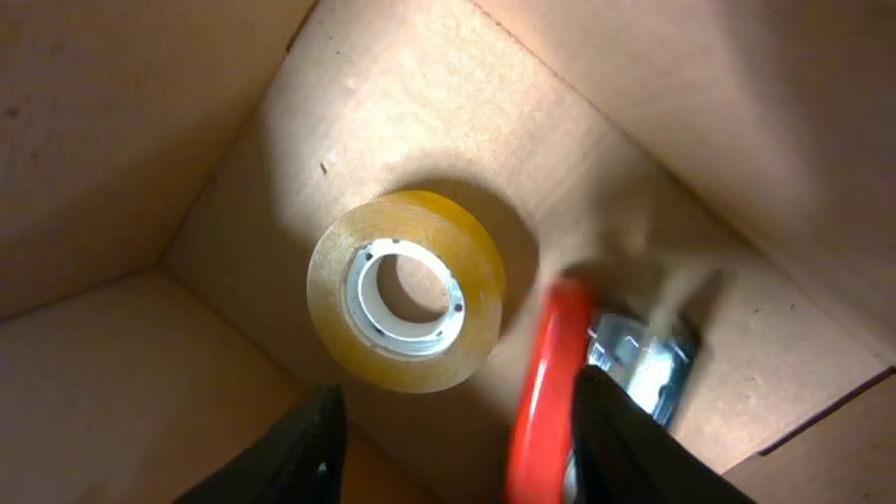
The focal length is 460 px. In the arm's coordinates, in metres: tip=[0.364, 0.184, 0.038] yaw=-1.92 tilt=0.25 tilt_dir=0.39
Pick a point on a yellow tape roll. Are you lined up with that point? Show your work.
Yellow tape roll: pixel (412, 357)
Where the gripper would land: (464, 347)
Offset right in the image ≈ -0.015 m
Offset up in the image ≈ -0.005 m
Image right, in the arm's axes = (cos(yaw), sin(yaw)) = (cos(-1.92), sin(-1.92)) = (-0.342, -0.940)
Image up, in the arm's axes = (-sin(yaw), cos(yaw)) = (0.940, -0.342)
Move = offset right × image right + offset up × image up = -0.015 × (-0.342, -0.940) + (-0.005) × (0.940, -0.342) = (0.000, 0.016) m
New position = tip + move = (0.364, 0.184) + (0.000, 0.016) = (0.364, 0.200) m
Distance to move = √(0.000² + 0.016²) = 0.016 m
Lined up (within 0.02 m)? 0.016 < 0.02, so yes
